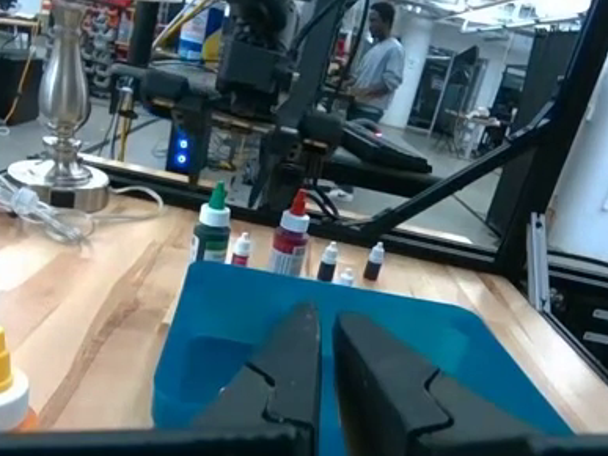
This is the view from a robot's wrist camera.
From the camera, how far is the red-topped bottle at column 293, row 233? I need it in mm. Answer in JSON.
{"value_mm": 452}

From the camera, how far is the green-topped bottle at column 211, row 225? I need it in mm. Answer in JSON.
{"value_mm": 475}

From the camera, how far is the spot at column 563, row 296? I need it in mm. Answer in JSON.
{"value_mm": 820}

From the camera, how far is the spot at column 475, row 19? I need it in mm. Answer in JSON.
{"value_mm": 4125}

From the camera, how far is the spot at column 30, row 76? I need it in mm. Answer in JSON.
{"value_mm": 3797}

